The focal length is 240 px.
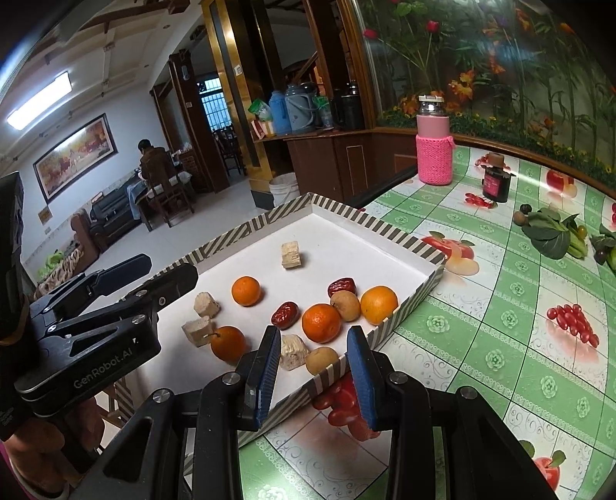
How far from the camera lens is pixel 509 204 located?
1.064 feet

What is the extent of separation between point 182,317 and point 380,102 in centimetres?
150.9

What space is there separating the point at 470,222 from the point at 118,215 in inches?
183.18

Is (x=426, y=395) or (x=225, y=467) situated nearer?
(x=225, y=467)

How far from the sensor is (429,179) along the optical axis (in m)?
0.417

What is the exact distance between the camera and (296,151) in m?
1.520

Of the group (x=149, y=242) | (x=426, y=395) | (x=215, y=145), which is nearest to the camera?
(x=426, y=395)

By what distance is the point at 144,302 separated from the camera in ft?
0.332

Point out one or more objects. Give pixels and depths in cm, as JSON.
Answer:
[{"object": "date", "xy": [285, 315], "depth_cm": 21.4}, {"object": "longan", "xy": [322, 359], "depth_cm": 17.0}, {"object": "green fruit-print tablecloth", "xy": [501, 345], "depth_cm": 15.7}, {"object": "pink-sleeved bottle", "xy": [434, 146], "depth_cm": 36.3}, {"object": "biscuit chunk", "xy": [293, 350], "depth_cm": 17.9}, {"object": "small dark jar", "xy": [496, 184], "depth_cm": 31.8}]

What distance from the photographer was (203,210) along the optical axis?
2861 millimetres

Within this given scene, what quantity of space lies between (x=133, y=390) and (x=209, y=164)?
3.726m

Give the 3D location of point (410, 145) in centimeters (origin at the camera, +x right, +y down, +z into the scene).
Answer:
(56.1, -72.1, 110.7)

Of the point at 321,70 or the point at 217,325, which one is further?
the point at 321,70

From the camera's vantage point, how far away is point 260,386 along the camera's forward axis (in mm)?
75

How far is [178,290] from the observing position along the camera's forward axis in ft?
0.427

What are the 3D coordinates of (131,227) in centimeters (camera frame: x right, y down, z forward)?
(-316.9, -82.5, 327.3)

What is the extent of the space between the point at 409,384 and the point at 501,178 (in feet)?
1.480

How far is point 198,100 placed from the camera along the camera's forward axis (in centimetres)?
252.4
